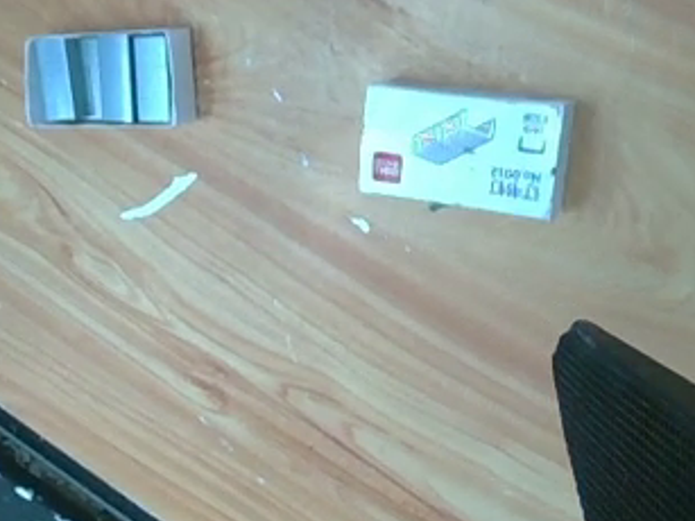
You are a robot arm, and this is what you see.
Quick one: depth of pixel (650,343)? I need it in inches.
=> 10.7 inches
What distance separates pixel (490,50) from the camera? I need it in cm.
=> 26.8 centimetres
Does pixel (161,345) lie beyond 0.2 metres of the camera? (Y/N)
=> Y
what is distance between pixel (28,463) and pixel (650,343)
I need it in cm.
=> 24.3 centimetres
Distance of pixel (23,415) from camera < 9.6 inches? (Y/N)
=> N
